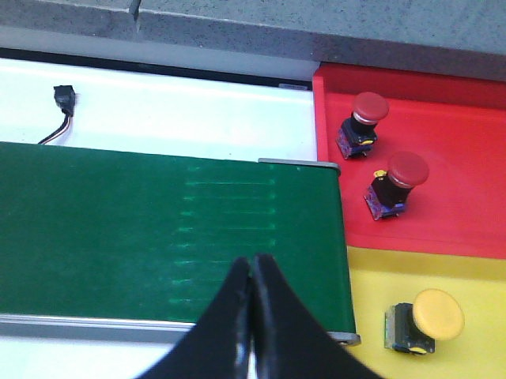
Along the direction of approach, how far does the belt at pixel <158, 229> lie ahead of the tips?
Looks like 18.6 centimetres.
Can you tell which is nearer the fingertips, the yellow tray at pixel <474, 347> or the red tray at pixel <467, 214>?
I'd say the yellow tray.
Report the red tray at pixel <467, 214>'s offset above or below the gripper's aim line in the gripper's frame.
For the arm to point straight at the red tray at pixel <467, 214>, its up/down shift in the gripper's frame is 11.6 centimetres down.
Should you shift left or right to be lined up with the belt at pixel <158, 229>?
It's left for the belt at pixel <158, 229>.
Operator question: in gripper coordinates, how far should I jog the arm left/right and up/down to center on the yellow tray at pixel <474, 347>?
Move the gripper 19.9 centimetres right and 19.6 centimetres down.
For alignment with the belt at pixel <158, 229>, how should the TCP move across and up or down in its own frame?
To center the belt at pixel <158, 229> on the tool axis, the gripper moves 8.0 centimetres left and 7.8 centimetres down.
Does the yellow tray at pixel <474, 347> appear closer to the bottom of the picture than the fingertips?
Yes.
